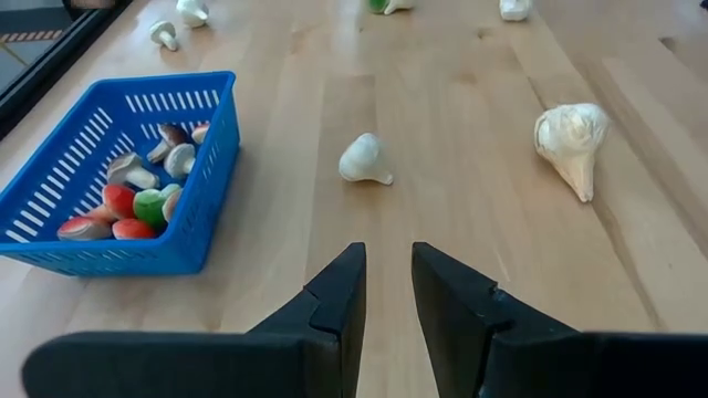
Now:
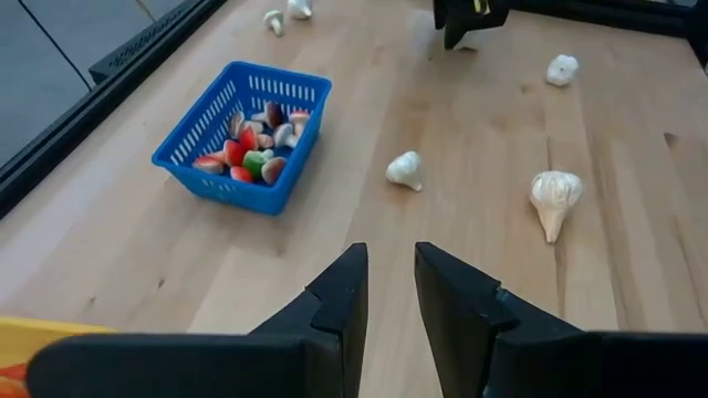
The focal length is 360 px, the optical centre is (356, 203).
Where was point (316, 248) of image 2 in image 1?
[266, 304]
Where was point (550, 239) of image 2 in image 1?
[584, 195]
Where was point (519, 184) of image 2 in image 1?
[517, 137]
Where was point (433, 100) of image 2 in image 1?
[377, 71]
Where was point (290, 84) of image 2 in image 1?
[183, 93]
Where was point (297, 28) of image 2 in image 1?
[195, 38]
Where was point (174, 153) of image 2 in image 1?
[13, 225]
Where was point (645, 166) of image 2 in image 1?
[656, 77]
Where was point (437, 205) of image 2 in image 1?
[420, 194]
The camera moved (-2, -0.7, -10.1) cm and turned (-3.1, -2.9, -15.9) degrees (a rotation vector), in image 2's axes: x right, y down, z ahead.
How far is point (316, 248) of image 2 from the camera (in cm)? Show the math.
In image 1: (266, 304)
Lens distortion: small
Without the rotation = (266, 304) rotated by (3.1, 2.9, 15.9) degrees = (265, 257)
Disparity in x = 265 - 316 = -51 px
Pixels from centre = 265 - 356 = -91 px
Depth = (focal length * move right - pixels from centre * move ahead) / disparity = (360 * (-2) - (-91) * (-10.1)) / (-51) = (-720 - 919.1) / (-51) = -1639.1 / (-51) = 32.1 cm
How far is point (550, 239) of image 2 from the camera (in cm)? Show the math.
In image 1: (584, 195)
Lens distortion: small
Without the rotation = (584, 195) rotated by (3.1, 2.9, 15.9) degrees = (606, 243)
Disparity in x = 606 - 550 = 56 px
Pixels from centre = 606 - 356 = 250 px
Depth = (focal length * move right - pixels from centre * move ahead) / disparity = (360 * (-2) - 250 * (-10.1)) / 56 = (-720 - (-2525)) / 56 = 1805 / 56 = 32.2 cm
